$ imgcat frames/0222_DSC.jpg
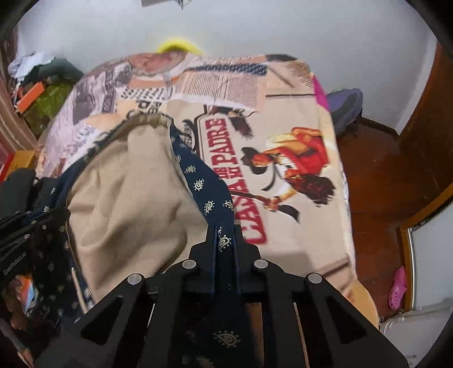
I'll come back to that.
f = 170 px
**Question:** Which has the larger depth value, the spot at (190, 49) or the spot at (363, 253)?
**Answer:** the spot at (190, 49)

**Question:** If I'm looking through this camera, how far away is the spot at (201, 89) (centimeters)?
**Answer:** 33.3 cm

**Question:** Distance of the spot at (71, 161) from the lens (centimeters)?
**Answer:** 21.9 cm

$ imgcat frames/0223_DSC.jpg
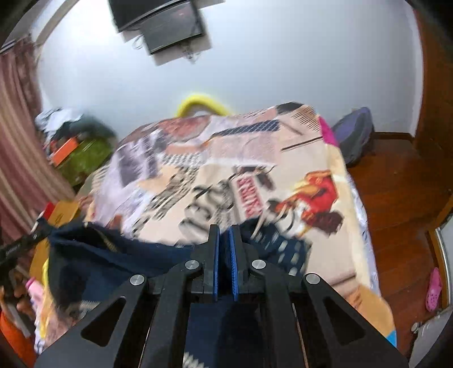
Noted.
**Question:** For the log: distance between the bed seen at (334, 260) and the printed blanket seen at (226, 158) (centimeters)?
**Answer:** 34.9 cm

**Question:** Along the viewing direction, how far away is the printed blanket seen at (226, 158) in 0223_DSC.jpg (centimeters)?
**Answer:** 45.7 cm

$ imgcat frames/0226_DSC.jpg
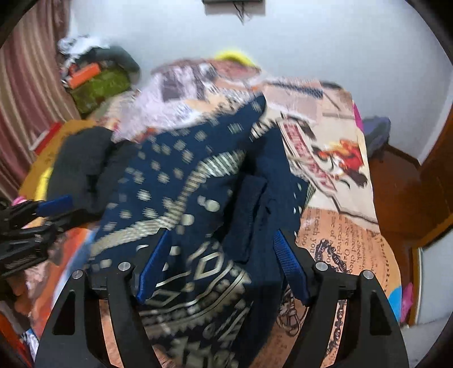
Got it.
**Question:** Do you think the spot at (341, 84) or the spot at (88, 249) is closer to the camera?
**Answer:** the spot at (88, 249)

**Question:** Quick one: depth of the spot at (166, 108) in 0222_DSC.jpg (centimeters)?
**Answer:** 32.0 cm

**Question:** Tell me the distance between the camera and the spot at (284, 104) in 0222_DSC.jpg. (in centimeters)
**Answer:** 32.2 cm

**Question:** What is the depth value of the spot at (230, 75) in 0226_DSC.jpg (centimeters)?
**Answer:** 50.1 cm

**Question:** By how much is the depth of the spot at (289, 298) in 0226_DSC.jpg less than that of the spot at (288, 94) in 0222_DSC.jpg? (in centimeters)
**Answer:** 19.6 cm

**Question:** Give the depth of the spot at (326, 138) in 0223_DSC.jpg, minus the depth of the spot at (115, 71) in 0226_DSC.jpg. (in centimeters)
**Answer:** -62.7 cm

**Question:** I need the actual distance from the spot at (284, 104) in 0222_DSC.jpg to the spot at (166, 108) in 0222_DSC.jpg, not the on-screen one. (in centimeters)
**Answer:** 24.6 cm

